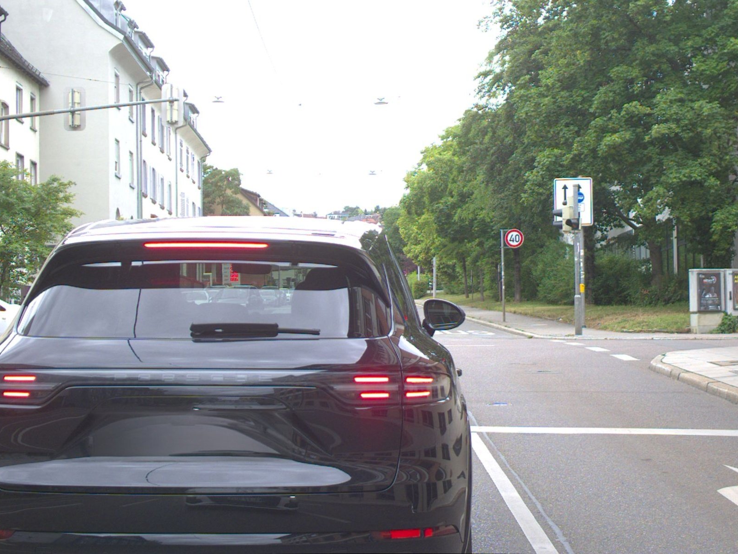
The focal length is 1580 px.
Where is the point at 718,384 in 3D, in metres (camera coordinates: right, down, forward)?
(4.09, 1.25, 18.43)

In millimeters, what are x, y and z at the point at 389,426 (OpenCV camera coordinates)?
(69, 505, 5394)

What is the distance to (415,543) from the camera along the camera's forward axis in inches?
210

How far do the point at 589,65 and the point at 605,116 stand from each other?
1.64 metres

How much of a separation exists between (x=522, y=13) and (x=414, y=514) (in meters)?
49.1

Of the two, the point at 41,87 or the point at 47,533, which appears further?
the point at 41,87

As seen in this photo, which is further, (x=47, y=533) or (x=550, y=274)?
(x=550, y=274)

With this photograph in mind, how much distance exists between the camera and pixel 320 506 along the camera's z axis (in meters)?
5.39

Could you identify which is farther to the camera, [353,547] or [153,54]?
[153,54]

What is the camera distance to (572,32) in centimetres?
5075

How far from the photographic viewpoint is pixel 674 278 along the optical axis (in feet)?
176

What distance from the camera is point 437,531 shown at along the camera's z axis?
5.36 meters

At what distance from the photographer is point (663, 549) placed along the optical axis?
8.34m

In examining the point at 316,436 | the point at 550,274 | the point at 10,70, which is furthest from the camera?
the point at 550,274

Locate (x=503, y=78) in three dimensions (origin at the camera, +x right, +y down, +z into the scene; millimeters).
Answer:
(4483, -6584, 52718)

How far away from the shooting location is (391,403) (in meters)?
5.49

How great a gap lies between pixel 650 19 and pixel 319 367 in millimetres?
40575

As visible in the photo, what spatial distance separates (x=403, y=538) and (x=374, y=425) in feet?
1.30

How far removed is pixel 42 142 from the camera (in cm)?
6599

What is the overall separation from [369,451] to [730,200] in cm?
3686

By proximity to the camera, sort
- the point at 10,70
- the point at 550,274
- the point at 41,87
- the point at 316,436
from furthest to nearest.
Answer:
the point at 550,274 → the point at 41,87 → the point at 10,70 → the point at 316,436

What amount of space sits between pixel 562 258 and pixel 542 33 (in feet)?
65.9

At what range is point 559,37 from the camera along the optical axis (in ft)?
165
